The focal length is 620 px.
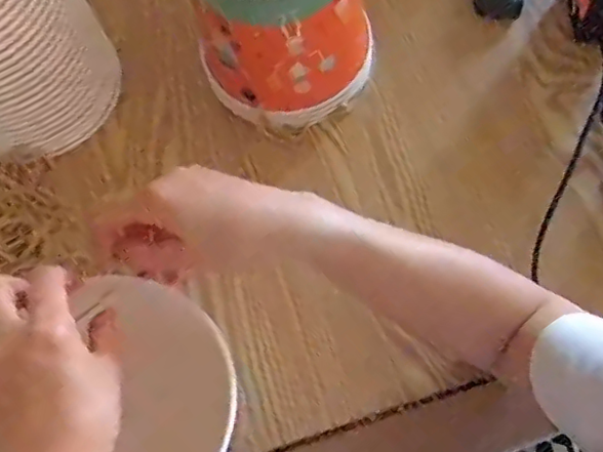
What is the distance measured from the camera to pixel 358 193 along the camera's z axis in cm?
56.7

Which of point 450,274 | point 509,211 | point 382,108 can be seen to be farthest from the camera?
point 382,108

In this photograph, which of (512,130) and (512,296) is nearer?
(512,296)

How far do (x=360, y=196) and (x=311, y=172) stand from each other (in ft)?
0.172

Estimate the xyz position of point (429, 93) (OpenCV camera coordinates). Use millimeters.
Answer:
(126, -131, 600)

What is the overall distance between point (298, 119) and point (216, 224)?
0.765ft

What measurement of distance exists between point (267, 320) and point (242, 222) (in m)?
0.153

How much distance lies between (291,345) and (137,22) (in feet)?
1.220

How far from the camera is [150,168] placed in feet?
1.960

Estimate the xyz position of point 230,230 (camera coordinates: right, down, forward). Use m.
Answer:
(-0.043, 0.003, 0.392)

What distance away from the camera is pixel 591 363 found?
1.172ft

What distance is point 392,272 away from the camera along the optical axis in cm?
42.6

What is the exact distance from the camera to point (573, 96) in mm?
575

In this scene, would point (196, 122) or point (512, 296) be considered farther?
point (196, 122)

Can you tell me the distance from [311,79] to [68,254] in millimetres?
258

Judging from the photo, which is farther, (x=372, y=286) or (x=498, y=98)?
(x=498, y=98)

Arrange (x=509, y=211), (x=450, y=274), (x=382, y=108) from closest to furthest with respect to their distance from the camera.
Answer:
1. (x=450, y=274)
2. (x=509, y=211)
3. (x=382, y=108)

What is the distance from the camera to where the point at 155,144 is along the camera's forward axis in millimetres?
604

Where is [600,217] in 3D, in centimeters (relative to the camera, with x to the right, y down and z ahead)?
(26.8, -0.7, 52.7)

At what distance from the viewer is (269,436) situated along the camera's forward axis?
0.502 metres

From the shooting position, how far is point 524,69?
602 millimetres

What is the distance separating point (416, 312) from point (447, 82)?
0.272 m

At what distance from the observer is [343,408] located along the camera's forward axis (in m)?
0.499
